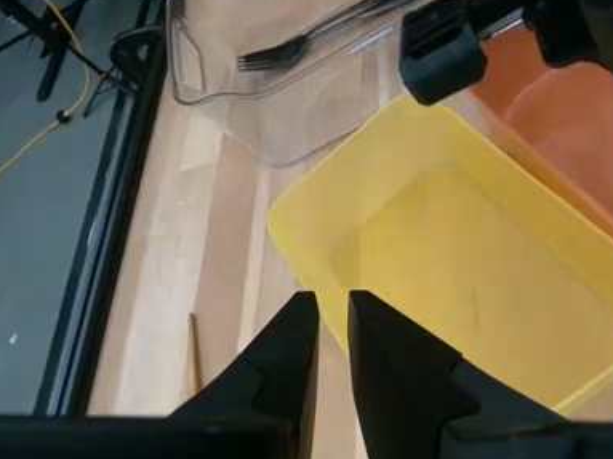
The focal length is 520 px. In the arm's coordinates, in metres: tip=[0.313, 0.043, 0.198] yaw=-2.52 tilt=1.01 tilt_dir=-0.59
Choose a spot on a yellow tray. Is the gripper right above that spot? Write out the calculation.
Yellow tray: pixel (469, 266)
Spot straight below the gripper: (508, 450)
Offset right in the picture ≈ 0.002 m
Offset up in the picture ≈ 0.103 m
Picture right, in the arm's axes = (cos(yaw), sin(yaw)) = (cos(-2.52), sin(-2.52)) = (-0.813, -0.582)
Picture up, in the arm's axes = (-sin(yaw), cos(yaw)) = (0.582, -0.813)
Move = offset right × picture right + offset up × picture up = 0.002 × (-0.813, -0.582) + 0.103 × (0.582, -0.813) = (0.058, -0.085) m
Target = tip + move = (0.313, 0.043) + (0.058, -0.085) = (0.371, -0.042) m
Length of the move = √(0.058² + (-0.085)²) = 0.103 m
Lined up (within 0.02 m)? 0.103 ≥ 0.02, so no
